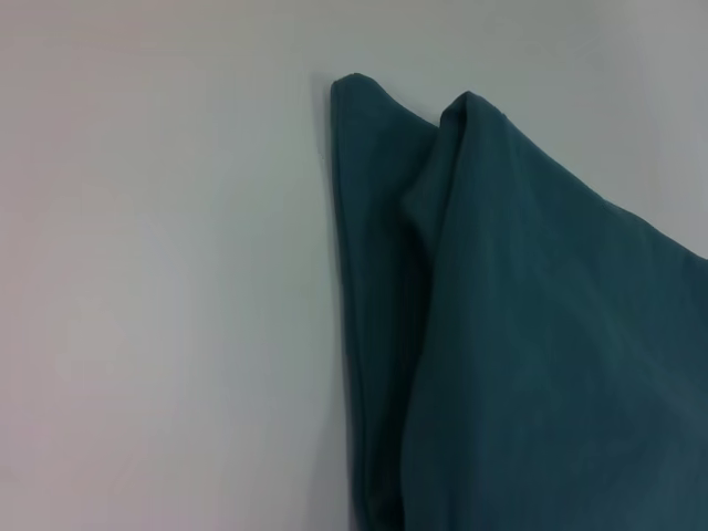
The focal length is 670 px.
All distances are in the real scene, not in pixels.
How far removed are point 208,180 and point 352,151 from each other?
85 mm

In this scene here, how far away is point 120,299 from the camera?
0.203 m

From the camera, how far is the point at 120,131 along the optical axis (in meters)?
0.236

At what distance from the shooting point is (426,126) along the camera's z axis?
351mm

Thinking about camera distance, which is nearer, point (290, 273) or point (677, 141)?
point (290, 273)

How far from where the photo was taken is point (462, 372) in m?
0.257

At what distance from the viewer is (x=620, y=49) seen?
2.090 feet

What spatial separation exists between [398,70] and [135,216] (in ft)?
0.667

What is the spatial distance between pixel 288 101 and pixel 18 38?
0.359ft

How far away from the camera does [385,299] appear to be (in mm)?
272

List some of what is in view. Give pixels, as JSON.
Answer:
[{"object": "shirt", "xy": [531, 354]}]

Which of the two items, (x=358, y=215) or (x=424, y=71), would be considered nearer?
(x=358, y=215)

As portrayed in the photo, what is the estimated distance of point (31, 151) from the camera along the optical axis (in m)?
0.212

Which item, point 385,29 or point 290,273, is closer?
point 290,273

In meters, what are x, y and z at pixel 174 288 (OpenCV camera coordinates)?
(-0.055, 0.006, 0.215)

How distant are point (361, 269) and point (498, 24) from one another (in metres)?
0.299

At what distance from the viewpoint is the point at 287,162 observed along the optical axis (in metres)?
0.278

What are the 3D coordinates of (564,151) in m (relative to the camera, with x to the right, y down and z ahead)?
(0.142, -0.078, 0.444)
